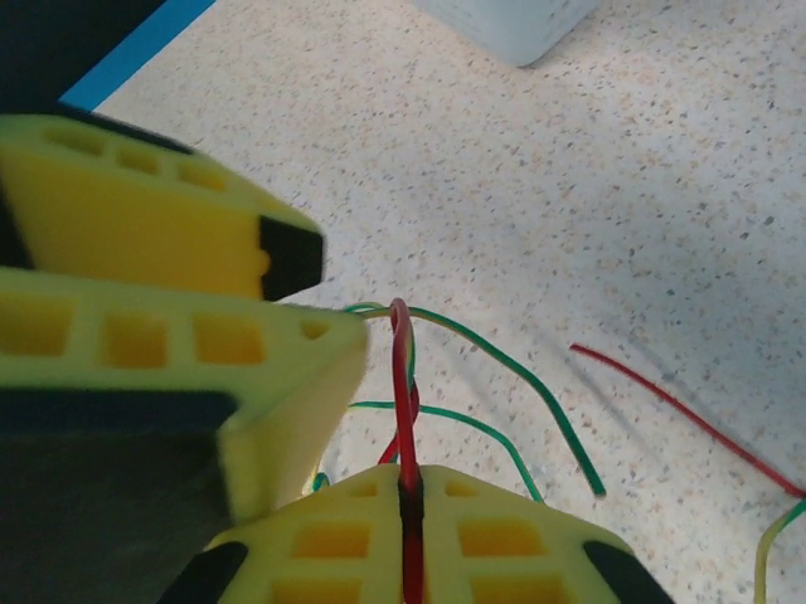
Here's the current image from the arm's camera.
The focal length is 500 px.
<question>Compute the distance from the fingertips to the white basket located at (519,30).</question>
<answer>Around 23.5 cm to the white basket located at (519,30).</answer>
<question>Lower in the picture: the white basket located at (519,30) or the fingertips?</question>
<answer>In the picture, the fingertips appear lower than the white basket located at (519,30).</answer>
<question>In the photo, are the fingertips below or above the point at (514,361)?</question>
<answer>The fingertips appear below the point at (514,361) in the photo.</answer>
